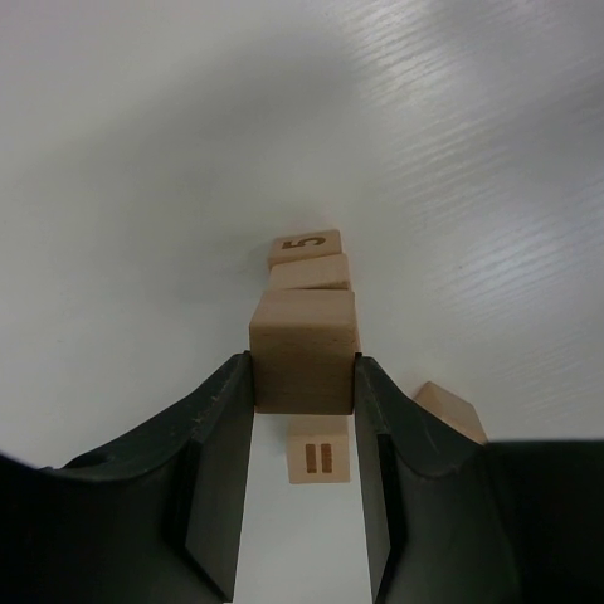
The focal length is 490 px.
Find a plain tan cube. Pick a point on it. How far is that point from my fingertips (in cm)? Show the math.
Where the fingertips would meet: pixel (303, 364), depth ≈ 14.9 cm
Plain tan cube: pixel (302, 330), depth ≈ 13.4 cm
Forward = object depth - fingertip depth = 13.4 - 14.9 = -1.5 cm
Right of the fingertips ≈ 0.1 cm
Down from the fingertips ≈ -1.1 cm
Total distance = sqrt(forward^2 + right^2 + down^2) = sqrt((-1.5)^2 + 0.1^2 + (-1.1)^2) = 1.9 cm
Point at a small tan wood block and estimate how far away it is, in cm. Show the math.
Pixel: (434, 399)
Opposite edges: (419, 389), (484, 430)
Span in pixels = sqrt((484 - 419)^2 + (430 - 389)^2) = 77 px
Physical span ≈ 3.6 cm
Distance = focal length * physical span / span in pixels = 490 * 3.6 / 77 = 22.9 cm
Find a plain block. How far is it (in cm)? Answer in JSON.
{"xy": [316, 273], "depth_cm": 17.6}
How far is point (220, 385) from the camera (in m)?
0.113
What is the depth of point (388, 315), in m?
0.234
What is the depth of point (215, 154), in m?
0.205
